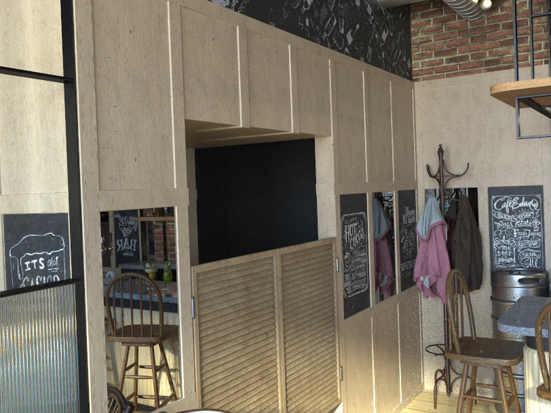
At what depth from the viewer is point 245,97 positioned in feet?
9.19

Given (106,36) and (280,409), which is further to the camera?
(280,409)

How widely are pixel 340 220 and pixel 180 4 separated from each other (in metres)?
1.75

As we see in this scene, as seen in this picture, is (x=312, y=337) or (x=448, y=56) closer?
(x=312, y=337)

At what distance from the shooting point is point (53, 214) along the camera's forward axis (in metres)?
2.04

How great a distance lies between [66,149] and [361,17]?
2687mm

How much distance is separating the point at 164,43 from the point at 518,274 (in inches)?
122

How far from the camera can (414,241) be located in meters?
4.92

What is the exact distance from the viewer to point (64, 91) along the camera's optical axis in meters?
1.96

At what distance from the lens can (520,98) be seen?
324 cm

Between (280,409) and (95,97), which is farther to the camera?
(280,409)

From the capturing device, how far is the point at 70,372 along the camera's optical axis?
1.95 metres

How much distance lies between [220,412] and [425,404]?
298 cm

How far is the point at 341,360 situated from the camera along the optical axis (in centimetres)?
367

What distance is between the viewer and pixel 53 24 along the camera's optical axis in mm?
1994

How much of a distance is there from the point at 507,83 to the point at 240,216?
2.72 metres

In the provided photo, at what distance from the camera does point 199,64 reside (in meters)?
2.51

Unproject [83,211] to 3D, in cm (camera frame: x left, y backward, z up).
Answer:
(64, -195, -2)

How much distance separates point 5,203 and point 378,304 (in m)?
2.75

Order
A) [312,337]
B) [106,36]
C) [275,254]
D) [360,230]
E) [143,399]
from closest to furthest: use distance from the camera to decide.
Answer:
[106,36] → [143,399] → [275,254] → [312,337] → [360,230]

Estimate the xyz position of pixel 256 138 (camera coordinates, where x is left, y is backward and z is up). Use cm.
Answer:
(11, -354, 40)

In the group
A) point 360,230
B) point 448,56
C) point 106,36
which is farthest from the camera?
point 448,56

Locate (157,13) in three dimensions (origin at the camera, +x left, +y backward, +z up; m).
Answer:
(0.46, -2.29, 0.75)
